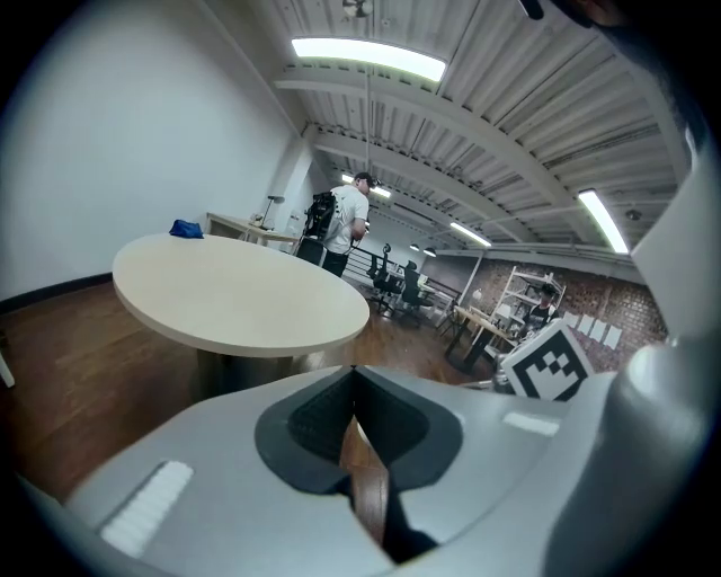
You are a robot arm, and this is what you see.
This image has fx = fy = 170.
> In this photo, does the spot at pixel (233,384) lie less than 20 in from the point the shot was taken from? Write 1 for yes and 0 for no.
0
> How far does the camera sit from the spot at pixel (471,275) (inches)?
Around 168.2 in.
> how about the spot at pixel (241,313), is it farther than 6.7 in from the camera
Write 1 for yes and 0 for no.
1
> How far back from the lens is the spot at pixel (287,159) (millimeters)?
Around 2377 mm.
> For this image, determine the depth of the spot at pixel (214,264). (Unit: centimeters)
Around 44.8 cm.
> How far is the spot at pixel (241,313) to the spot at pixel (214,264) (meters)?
Around 0.298 m.
